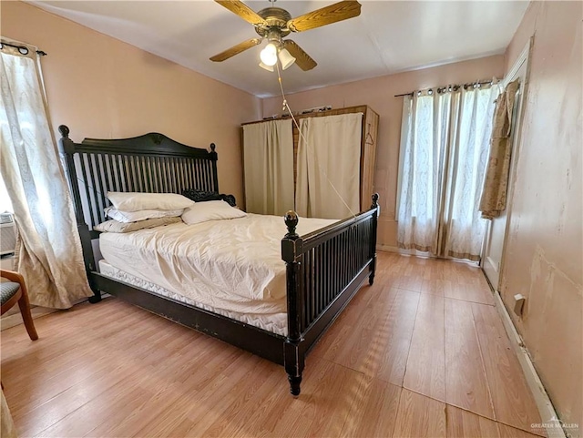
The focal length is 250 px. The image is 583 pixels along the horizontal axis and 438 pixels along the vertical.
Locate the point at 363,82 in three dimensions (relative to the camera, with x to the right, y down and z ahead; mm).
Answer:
(1040, -1962, 3562)

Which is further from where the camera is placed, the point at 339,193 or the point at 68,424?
the point at 339,193

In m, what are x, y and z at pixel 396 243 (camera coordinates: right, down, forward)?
(1.56, 0.36, 3.67)

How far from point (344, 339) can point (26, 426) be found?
1.77 meters

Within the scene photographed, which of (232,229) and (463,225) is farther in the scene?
(463,225)

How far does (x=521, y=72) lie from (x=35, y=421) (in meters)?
3.98

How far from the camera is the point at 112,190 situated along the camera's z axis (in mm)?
2486

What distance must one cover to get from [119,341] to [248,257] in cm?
124

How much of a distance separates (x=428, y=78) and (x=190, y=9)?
283 cm

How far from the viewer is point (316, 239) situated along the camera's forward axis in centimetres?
143

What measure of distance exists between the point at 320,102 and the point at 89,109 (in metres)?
2.95

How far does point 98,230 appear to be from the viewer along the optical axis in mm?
2312

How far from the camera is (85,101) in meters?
2.30

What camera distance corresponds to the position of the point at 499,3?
1967mm

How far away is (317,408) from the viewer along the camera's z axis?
126 centimetres

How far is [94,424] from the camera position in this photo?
1192mm

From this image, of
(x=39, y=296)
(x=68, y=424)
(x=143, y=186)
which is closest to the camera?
(x=68, y=424)

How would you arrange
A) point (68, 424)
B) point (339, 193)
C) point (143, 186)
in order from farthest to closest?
point (339, 193) → point (143, 186) → point (68, 424)

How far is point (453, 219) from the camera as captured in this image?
3176 millimetres

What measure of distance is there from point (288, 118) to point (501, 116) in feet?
7.91

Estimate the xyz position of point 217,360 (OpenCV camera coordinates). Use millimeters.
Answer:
(-482, 916, 1610)

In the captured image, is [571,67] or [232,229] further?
[232,229]

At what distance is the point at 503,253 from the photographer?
85.2 inches
